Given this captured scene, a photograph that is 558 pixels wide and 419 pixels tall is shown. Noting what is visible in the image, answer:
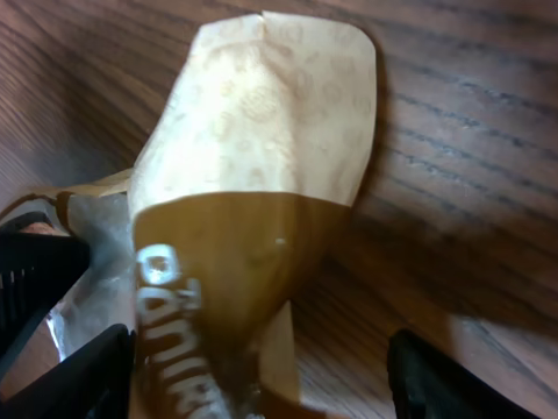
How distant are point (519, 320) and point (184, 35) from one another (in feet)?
0.422

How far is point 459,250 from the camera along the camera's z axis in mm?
97

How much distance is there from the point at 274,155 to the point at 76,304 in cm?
14.6

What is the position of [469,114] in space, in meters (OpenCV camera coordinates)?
(0.044, -0.022, 0.088)

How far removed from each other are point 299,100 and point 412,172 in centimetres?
3.5

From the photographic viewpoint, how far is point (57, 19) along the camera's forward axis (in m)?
0.156

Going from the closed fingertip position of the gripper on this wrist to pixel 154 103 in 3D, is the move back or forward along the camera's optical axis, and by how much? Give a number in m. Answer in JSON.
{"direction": "forward", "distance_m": 0.044}

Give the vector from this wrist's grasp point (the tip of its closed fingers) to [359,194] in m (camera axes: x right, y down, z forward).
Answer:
(0.025, -0.038, 0.013)

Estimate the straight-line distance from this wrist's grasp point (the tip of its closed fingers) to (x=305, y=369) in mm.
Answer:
48

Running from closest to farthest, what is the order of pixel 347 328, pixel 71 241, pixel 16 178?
pixel 347 328 < pixel 71 241 < pixel 16 178

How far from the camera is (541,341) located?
0.305ft

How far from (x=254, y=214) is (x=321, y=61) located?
42mm

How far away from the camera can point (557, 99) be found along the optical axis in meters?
0.079

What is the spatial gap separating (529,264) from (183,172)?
84mm

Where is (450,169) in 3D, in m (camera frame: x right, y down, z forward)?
(0.042, -0.010, 0.093)

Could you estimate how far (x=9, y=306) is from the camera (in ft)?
0.469

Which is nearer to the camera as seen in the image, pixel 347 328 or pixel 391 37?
pixel 391 37

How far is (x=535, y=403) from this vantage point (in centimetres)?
9.8

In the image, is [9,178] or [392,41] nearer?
[392,41]

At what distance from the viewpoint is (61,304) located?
0.593ft

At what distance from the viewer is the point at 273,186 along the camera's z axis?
0.084 m

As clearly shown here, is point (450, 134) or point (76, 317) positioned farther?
point (76, 317)

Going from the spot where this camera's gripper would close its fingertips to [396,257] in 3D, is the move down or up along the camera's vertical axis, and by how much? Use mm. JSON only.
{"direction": "up", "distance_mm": 21}

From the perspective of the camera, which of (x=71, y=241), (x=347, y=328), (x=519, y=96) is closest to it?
(x=519, y=96)

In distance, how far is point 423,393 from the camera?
77 mm

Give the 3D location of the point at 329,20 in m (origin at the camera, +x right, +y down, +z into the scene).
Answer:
(0.013, -0.050, 0.099)

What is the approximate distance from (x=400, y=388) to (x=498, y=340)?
31 millimetres
